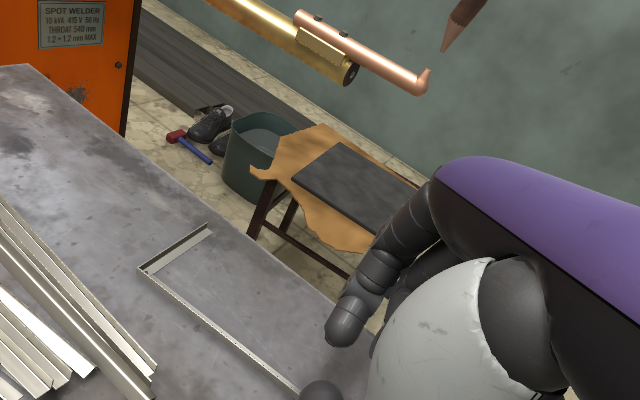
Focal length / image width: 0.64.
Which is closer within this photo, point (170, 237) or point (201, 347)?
point (201, 347)

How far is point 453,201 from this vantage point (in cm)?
17.3

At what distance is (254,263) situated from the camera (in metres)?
0.373

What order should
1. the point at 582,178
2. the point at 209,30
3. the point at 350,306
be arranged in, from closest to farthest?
1. the point at 350,306
2. the point at 582,178
3. the point at 209,30

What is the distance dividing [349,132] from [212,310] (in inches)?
83.54

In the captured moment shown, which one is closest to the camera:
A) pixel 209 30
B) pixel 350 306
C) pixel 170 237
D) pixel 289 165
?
pixel 350 306

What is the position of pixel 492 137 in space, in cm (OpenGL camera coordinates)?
(86.1, 31.2, -206.4)

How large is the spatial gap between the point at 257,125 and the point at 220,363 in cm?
145.3

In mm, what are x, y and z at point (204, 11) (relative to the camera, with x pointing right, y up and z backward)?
(-736, 1202, -2636)

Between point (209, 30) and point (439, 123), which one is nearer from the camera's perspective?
point (439, 123)

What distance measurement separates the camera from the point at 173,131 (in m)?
1.665

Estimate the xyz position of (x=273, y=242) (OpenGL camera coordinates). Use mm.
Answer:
(-164, -150, -1456)

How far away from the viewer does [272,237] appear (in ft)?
4.834

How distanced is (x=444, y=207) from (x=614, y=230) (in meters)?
0.079

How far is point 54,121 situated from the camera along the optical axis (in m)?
0.414

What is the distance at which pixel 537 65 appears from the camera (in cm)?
185.9

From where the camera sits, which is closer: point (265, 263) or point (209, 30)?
point (265, 263)

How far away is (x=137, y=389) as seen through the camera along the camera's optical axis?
0.252 meters

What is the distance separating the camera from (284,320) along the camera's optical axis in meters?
0.339

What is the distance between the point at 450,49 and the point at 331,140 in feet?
3.719

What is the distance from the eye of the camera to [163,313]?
0.303 m

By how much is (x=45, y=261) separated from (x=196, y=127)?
1.499 metres

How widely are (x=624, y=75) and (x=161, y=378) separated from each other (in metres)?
2.095
